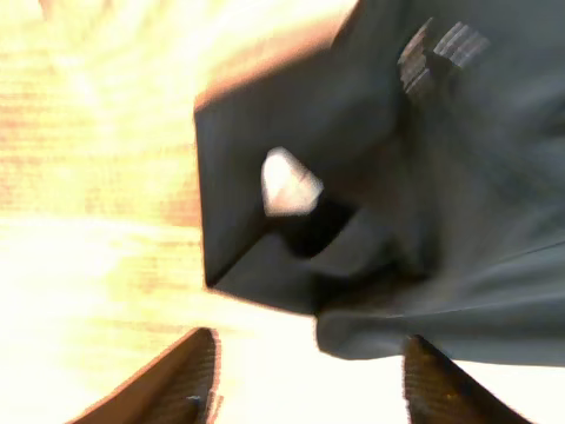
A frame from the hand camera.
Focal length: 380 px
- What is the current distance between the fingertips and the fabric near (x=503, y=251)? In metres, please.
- approximately 0.148 m
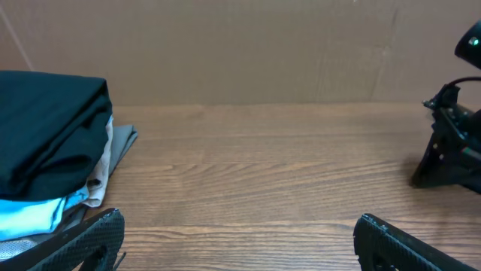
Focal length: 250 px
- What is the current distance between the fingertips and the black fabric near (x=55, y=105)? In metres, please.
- approximately 0.332 m
